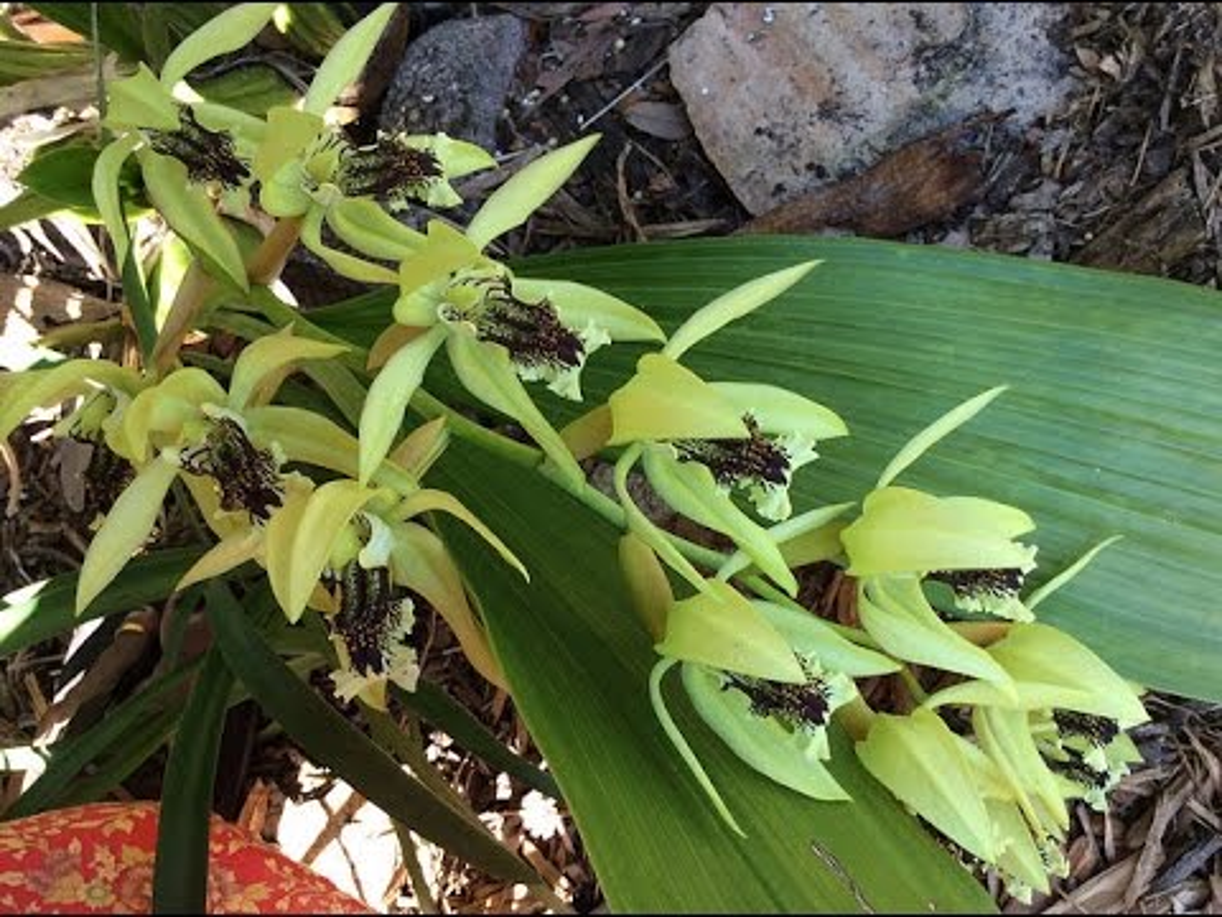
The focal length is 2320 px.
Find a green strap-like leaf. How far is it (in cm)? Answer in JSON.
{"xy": [347, 745], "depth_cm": 59.4}
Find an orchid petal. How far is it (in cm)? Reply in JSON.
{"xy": [762, 737], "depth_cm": 54.8}
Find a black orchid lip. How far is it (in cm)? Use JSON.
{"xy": [739, 457], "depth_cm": 55.0}
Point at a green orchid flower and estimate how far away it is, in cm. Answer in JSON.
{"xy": [497, 319], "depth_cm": 56.2}
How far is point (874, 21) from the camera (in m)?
0.804
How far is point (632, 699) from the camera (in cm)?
56.8
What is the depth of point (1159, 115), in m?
0.780
